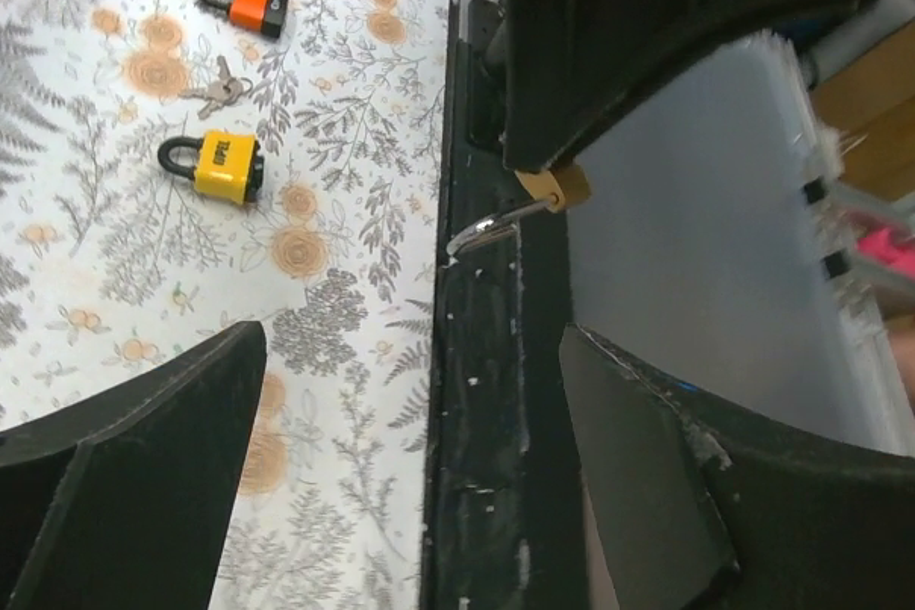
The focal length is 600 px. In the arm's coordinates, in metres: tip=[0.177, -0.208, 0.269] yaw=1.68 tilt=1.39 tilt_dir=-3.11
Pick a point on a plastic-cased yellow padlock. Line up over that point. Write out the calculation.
Plastic-cased yellow padlock: at (229, 167)
Where the gripper would land: (247, 479)
Error right in the image ≈ -0.045 m
Error up in the image ≈ 0.193 m
Image right, in the arm's axes = (cos(yaw), sin(yaw)) = (cos(1.68), sin(1.68)) = (-0.109, 0.994)
Image up, in the arm's axes = (-sin(yaw), cos(yaw)) = (-0.994, -0.109)
Move = error right × image right + error up × image up = -0.045 × (-0.109, 0.994) + 0.193 × (-0.994, -0.109) = (-0.187, -0.066) m
Target = tip + move = (0.177, -0.208) + (-0.187, -0.066) = (-0.010, -0.274) m
Distance to move = √((-0.187)² + (-0.066)²) = 0.198 m
Lined up to begin with (within 0.02 m)? 0.198 ≥ 0.02, so no
